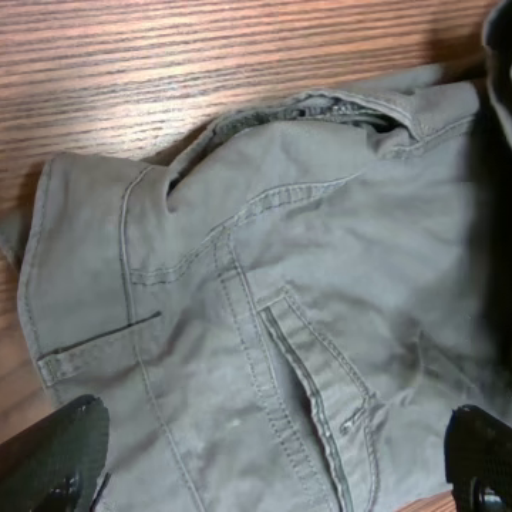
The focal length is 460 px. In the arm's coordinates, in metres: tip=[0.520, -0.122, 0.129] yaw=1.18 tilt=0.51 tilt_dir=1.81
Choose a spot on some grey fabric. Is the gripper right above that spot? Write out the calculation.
Grey fabric: pixel (315, 285)
Spot straight below the gripper: (167, 293)
Gap right in the picture ~ 0.071 m
Gap up in the picture ~ -0.002 m
Picture right, in the arm's axes = (cos(yaw), sin(yaw)) = (cos(1.18), sin(1.18)) = (0.381, 0.925)
Picture up, in the arm's axes = (-sin(yaw), cos(yaw)) = (-0.925, 0.381)
Move = gap right * picture right + gap up * picture up = 0.071 * (0.381, 0.925) + (-0.002) * (-0.925, 0.381) = (0.029, 0.065) m
Goal = tip + move = (0.520, -0.122) + (0.029, 0.065) = (0.549, -0.057) m
Length of the move = sqrt(0.029**2 + 0.065**2) = 0.071 m
Lined up (within 0.02 m)? 0.071 >= 0.02, so no
